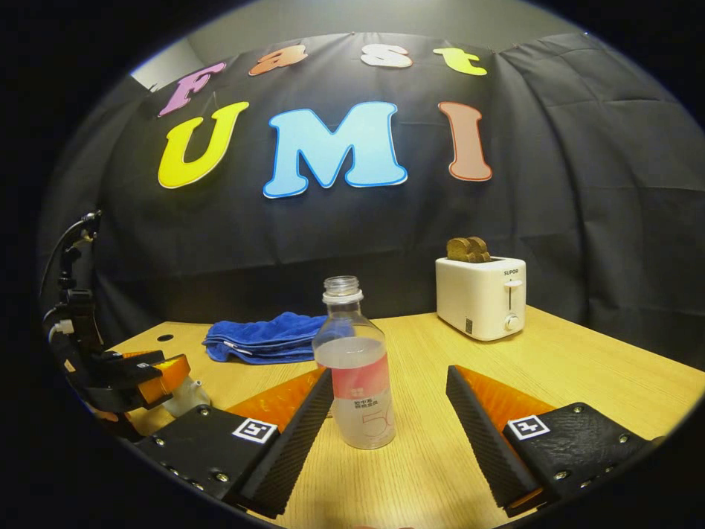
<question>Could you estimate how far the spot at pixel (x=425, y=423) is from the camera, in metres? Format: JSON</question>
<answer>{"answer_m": 0.21}</answer>
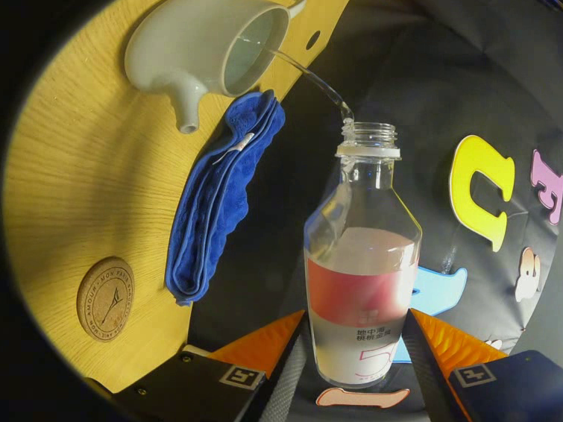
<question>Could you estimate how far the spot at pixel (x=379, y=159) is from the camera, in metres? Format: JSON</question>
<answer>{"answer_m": 0.10}</answer>
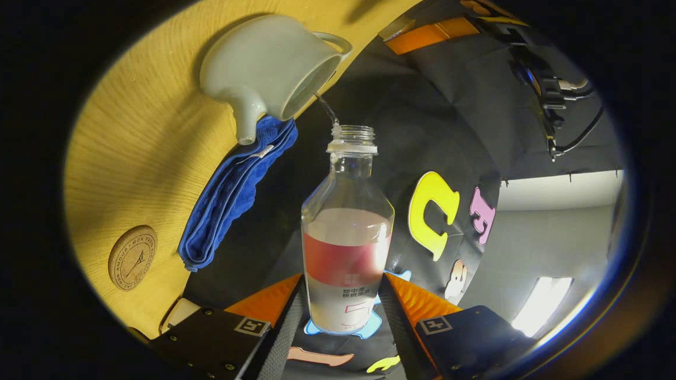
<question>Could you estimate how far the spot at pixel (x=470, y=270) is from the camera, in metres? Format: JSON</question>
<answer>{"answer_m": 0.84}</answer>
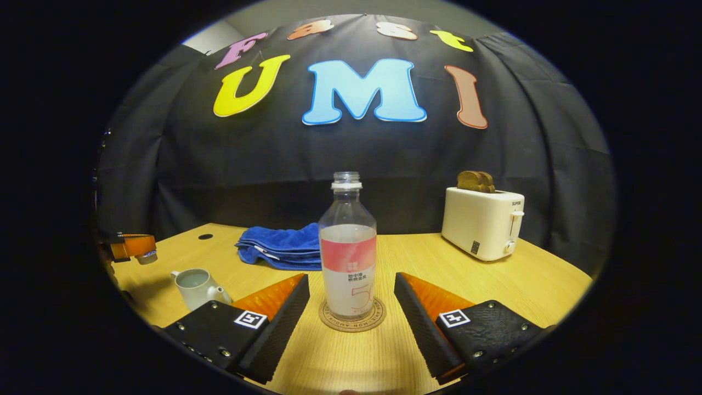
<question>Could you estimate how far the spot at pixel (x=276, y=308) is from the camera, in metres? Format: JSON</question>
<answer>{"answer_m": 0.08}</answer>
